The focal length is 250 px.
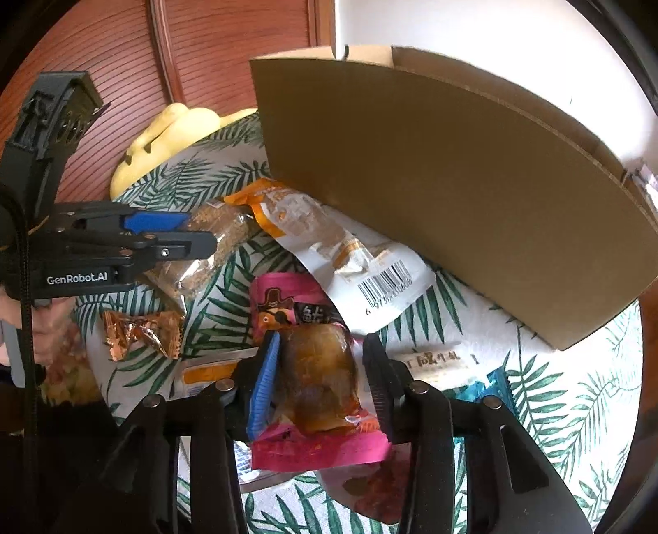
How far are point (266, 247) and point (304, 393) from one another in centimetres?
11.7

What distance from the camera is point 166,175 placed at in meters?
0.266

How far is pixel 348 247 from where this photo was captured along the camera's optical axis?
0.476 ft

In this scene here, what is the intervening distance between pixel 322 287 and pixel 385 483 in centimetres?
10.8

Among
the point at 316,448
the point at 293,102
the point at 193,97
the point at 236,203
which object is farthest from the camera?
the point at 193,97

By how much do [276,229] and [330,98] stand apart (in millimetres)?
94

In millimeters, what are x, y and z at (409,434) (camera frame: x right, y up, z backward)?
(27, -50, -63)

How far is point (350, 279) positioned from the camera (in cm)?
13.5

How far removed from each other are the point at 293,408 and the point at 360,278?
0.247 feet

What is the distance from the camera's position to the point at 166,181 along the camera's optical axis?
0.256 m

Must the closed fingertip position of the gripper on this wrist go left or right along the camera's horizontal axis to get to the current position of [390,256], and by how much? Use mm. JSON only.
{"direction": "right", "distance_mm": 40}

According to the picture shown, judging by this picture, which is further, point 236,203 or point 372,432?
point 236,203

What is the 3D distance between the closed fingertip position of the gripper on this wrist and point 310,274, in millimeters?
41

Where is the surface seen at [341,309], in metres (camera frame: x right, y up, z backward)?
(0.010, -0.018, -0.126)

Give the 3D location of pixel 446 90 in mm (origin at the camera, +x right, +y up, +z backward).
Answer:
(55, 80, -80)

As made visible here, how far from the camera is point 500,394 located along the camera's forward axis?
4.11 inches

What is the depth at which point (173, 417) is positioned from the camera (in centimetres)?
6.2

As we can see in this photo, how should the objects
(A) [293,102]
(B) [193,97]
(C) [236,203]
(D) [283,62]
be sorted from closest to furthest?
(D) [283,62]
(A) [293,102]
(C) [236,203]
(B) [193,97]

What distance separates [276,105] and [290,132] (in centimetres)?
2.4

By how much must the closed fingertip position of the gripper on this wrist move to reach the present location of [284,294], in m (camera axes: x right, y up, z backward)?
(-0.023, 0.024, -0.012)

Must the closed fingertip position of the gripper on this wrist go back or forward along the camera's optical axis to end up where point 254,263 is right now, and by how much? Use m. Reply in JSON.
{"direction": "forward", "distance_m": 0.048}

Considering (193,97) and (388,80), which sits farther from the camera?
(193,97)

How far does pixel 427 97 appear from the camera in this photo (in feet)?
0.291

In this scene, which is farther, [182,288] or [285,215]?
[285,215]

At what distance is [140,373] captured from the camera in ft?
0.420

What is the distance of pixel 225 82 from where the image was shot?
66.0cm

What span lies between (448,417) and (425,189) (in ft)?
0.385
